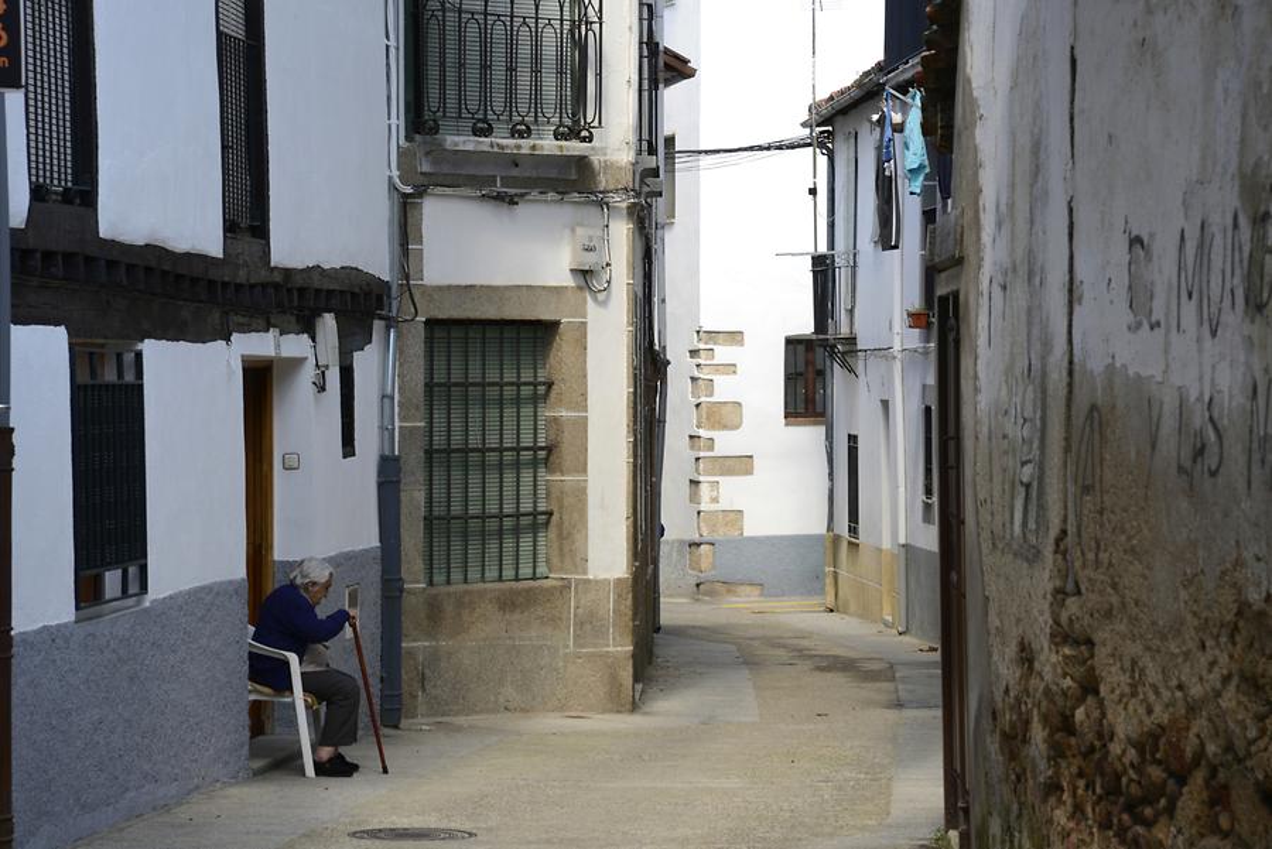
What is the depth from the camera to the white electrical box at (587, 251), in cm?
1603.1
